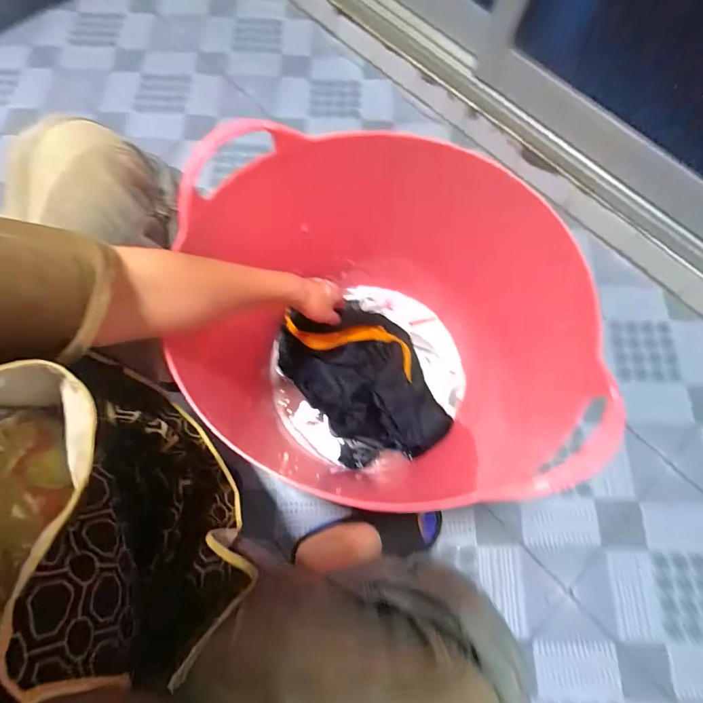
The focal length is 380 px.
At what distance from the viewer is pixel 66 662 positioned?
20.7 cm

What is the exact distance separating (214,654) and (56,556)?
14.2 centimetres

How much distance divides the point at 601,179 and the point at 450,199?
40.9 centimetres

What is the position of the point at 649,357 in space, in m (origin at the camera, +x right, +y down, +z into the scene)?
(0.571, 0.012, 0.735)

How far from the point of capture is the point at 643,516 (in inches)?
25.14

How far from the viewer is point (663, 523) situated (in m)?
0.631

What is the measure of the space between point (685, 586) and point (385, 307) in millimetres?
654

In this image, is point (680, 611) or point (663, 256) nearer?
point (680, 611)

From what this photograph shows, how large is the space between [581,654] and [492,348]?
0.483m

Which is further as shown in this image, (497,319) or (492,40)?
(492,40)

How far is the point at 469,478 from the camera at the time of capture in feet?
2.174

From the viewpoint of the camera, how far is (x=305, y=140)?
1.465 ft

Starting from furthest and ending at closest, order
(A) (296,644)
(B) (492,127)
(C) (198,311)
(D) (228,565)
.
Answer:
(B) (492,127)
(C) (198,311)
(D) (228,565)
(A) (296,644)

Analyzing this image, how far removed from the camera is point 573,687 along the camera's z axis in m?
0.559

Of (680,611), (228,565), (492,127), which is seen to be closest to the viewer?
(228,565)

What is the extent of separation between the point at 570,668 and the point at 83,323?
0.772 m

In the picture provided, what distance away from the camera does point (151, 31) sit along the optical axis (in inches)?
37.82

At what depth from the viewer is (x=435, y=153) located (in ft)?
1.616

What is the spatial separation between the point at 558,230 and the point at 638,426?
411 mm

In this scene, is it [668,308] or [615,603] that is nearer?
[615,603]

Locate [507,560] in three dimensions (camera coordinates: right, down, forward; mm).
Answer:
(257, 343, 631)

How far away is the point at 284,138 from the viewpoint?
1.421 feet

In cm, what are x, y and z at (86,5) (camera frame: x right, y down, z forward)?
(-67.2, -87.7, 97.3)
